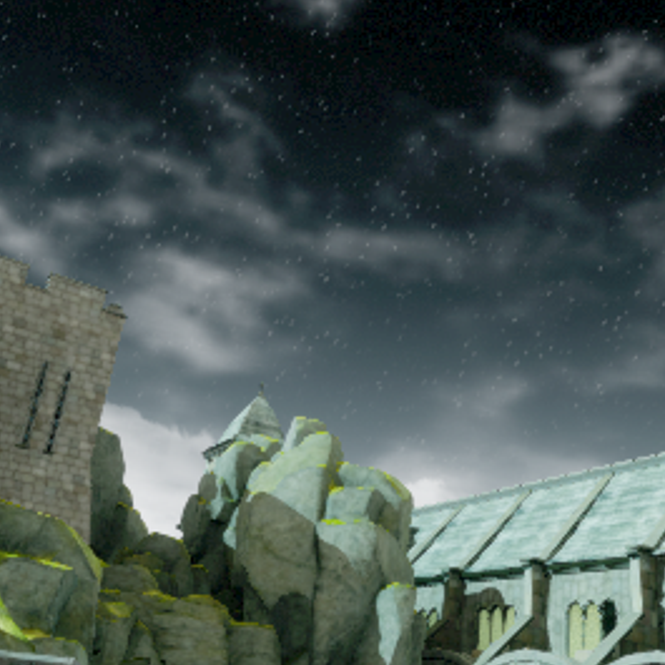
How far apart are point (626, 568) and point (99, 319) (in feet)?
79.6

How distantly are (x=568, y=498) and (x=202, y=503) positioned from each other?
2030 centimetres

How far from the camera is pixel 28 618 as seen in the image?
63.0 feet

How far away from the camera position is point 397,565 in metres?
34.9

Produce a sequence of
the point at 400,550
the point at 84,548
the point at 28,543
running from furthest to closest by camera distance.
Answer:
the point at 400,550
the point at 84,548
the point at 28,543

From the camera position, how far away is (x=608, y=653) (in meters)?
27.8

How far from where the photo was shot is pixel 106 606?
27.7 metres

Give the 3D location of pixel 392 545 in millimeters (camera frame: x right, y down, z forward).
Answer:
(2760, 9616, 35053)

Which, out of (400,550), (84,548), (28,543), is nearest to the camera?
(28,543)

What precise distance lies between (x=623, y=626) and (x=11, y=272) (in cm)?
2780

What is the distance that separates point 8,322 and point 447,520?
28.0 metres

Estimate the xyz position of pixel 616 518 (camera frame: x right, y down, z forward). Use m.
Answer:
(13.02, 8.63, 35.54)

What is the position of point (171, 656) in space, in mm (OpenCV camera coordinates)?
(-5940, 12288, 29962)

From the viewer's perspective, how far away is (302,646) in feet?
109

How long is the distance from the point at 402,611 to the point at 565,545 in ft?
29.2

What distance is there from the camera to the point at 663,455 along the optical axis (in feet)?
122

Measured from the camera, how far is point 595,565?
3286cm

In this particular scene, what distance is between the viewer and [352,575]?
33.4 metres

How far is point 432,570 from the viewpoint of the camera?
142ft

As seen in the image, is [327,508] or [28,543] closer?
[28,543]

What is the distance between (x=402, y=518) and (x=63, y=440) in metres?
15.1
